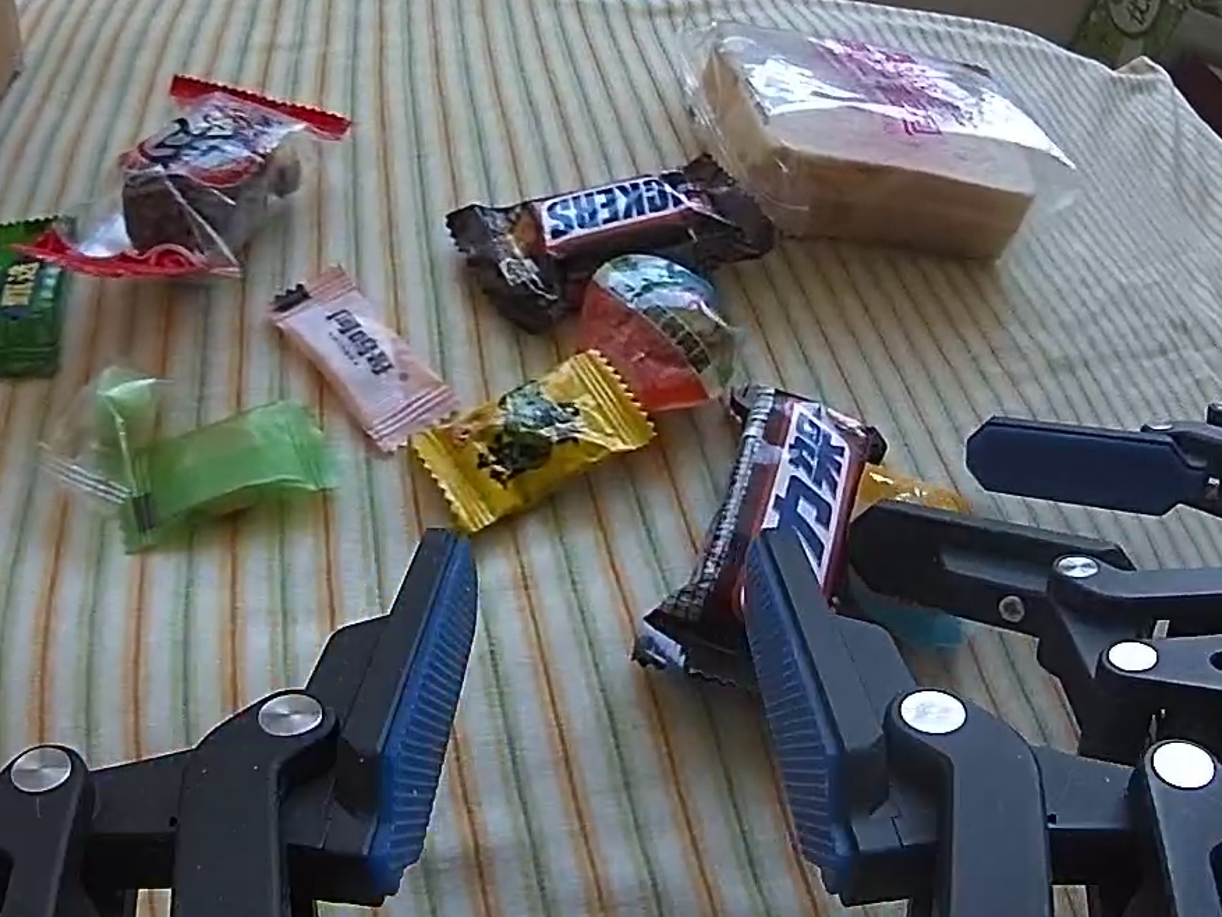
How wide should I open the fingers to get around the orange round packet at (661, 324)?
Approximately 4.0 cm
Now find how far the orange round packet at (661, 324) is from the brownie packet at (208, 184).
Approximately 10.8 cm
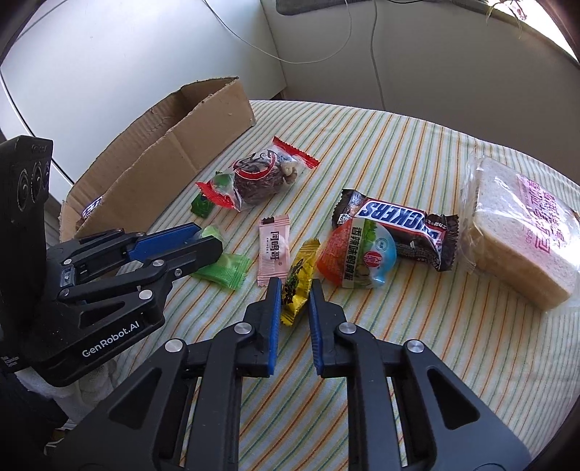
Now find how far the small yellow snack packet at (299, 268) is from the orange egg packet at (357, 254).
Approximately 3.1 cm
